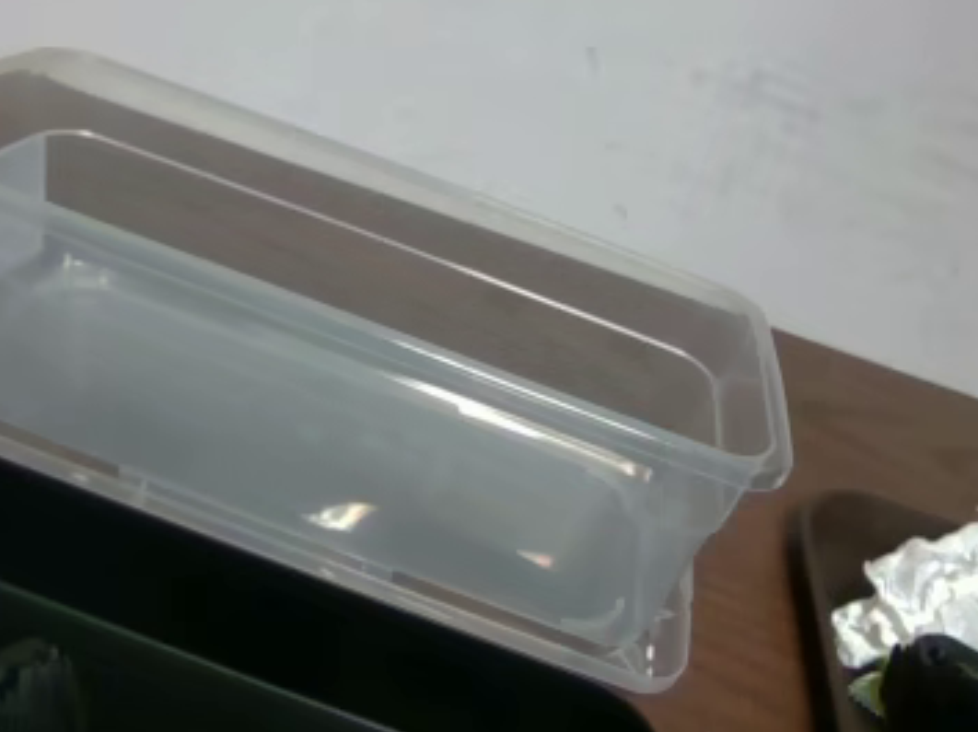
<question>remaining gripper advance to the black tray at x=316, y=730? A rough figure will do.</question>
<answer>123 mm</answer>
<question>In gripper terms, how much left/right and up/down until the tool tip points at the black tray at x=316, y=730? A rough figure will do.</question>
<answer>Left by 48 mm, down by 144 mm</answer>
